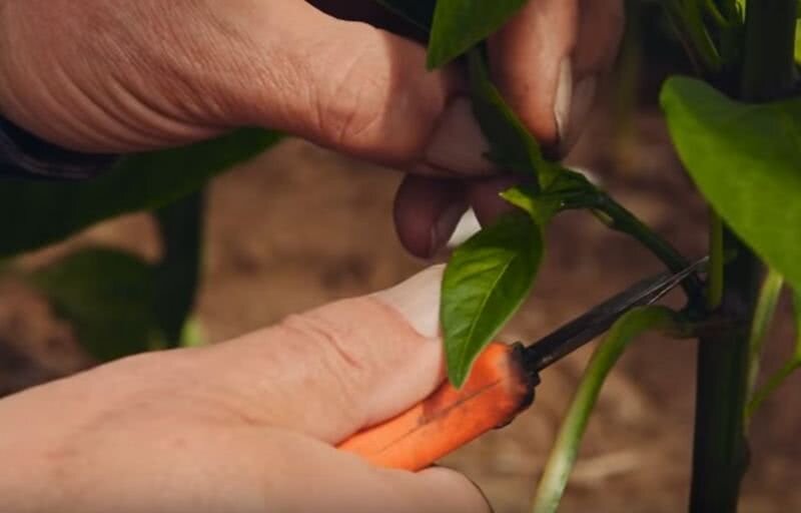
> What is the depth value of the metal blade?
58.9 centimeters
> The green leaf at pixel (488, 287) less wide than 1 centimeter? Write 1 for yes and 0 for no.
0
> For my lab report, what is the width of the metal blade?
0.7 centimeters
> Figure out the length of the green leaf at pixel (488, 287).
4.4 centimeters
